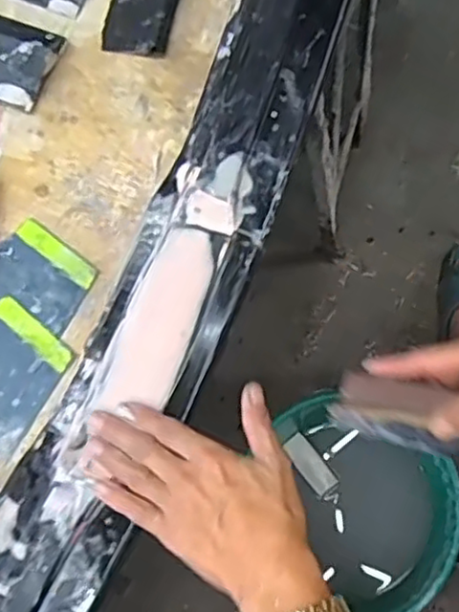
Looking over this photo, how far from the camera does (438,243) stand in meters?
1.123

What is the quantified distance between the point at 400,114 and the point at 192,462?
0.983 metres

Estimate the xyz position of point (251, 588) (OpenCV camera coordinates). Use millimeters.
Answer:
(16, 171, 404)

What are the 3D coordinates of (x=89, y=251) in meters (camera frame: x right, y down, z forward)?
(-0.113, -0.046, 0.588)

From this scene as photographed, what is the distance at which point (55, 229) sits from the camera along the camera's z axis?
1.960ft

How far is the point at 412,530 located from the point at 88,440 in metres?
0.600

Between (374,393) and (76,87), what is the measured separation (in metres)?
0.389

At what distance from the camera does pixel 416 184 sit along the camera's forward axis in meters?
1.161

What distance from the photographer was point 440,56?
3.969 ft

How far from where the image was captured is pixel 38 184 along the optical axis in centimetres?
61.4

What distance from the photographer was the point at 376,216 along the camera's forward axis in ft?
3.770

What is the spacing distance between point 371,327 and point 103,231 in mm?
632

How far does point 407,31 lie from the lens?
1.225 m

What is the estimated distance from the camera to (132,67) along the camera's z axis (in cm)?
62.2

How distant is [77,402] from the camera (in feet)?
1.696

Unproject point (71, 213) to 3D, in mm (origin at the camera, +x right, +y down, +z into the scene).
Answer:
(-130, -79, 599)
